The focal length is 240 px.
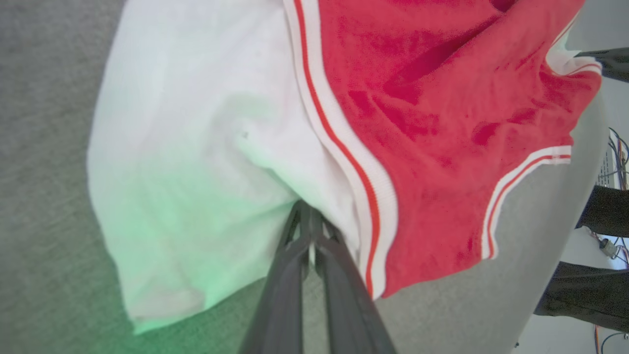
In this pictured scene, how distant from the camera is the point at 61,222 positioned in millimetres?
86

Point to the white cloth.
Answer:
(196, 162)

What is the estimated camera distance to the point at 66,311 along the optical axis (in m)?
0.085

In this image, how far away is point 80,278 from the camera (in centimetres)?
9.0

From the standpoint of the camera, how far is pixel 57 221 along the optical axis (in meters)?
0.085

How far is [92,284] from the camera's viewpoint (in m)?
0.091
